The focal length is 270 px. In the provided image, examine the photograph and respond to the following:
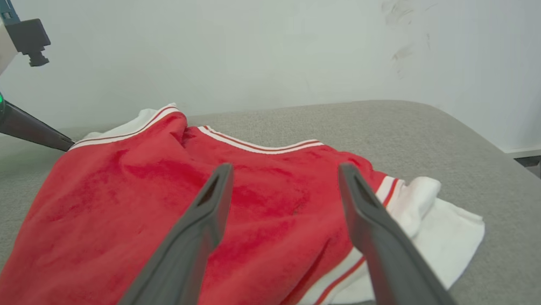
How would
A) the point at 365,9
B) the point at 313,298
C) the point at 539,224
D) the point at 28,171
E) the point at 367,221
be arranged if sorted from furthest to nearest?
the point at 365,9
the point at 28,171
the point at 539,224
the point at 313,298
the point at 367,221

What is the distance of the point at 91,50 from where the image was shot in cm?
50.9

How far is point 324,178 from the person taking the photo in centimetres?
22.5

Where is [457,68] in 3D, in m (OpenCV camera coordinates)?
(0.437, -0.196, 0.585)

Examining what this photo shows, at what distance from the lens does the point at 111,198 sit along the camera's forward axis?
217 mm

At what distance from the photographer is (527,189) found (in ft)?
0.766

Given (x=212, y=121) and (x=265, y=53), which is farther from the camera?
(x=265, y=53)

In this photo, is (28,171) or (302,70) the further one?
(302,70)

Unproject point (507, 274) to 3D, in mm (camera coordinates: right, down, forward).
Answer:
(159, 82, 160)

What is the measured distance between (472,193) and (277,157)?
0.604 ft

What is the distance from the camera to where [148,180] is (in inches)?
9.34

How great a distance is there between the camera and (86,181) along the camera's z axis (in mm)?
226

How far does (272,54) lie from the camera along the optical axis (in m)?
0.538

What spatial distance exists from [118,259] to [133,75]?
0.474 m

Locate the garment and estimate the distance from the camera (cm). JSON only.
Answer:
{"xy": [117, 219], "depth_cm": 19.7}

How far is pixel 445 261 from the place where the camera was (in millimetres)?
170

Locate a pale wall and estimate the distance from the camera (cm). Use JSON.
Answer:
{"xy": [261, 35], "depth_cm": 51.8}

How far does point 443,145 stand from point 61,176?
39.6 cm

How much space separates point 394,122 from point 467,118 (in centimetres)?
47.8
